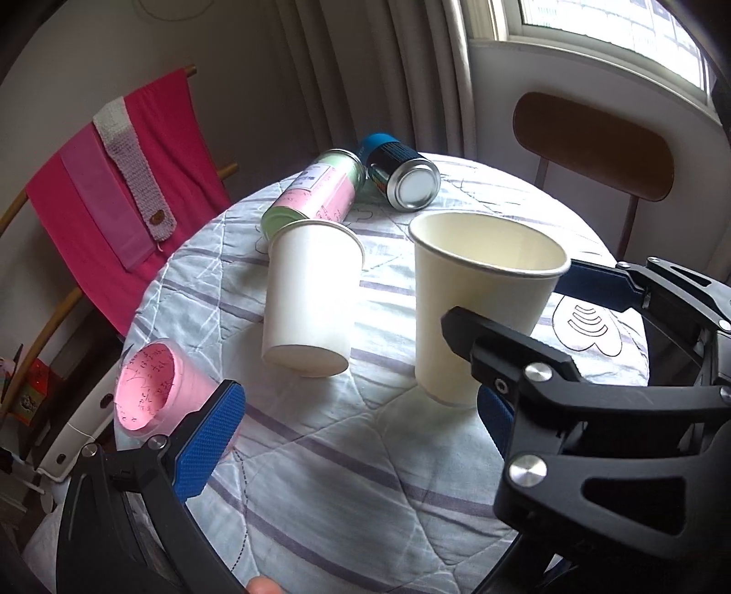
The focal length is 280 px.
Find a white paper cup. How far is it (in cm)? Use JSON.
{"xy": [315, 258], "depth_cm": 17.2}
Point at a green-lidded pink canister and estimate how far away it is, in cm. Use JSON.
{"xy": [323, 193], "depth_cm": 24.9}
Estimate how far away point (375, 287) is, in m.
0.225
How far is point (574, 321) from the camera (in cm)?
16.1
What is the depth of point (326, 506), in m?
0.124
